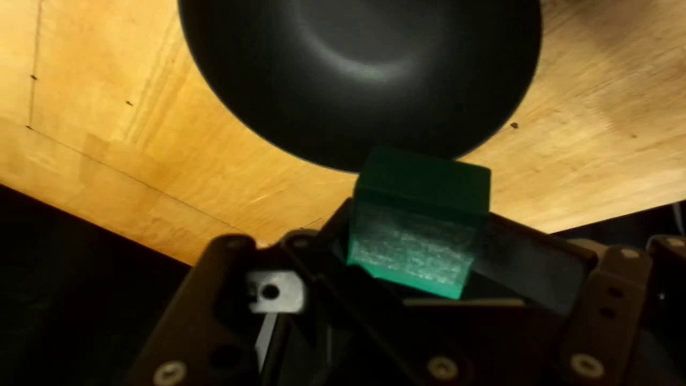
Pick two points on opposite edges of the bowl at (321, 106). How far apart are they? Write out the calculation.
Actual size ≈ 18.1 cm
Edges: (209, 86), (529, 86)
Apparent size = 529 - 209 = 320 px
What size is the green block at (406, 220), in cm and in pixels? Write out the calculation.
Actual size ≈ 4.1 cm
Edges: (351, 209), (479, 236)
Apparent size = √((479 - 351)² + (236 - 209)²) = 131 px
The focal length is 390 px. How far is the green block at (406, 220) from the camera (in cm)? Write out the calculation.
Depth = focal length × actual size / apparent size = 390 × 4.1 / 131 = 12.2 cm
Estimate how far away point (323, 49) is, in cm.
27.9
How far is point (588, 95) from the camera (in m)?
0.285
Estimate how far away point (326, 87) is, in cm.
28.6
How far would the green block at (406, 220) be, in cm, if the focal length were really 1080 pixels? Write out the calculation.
Depth = focal length × actual size / apparent size = 1080 × 4.1 / 131 = 33.8 cm
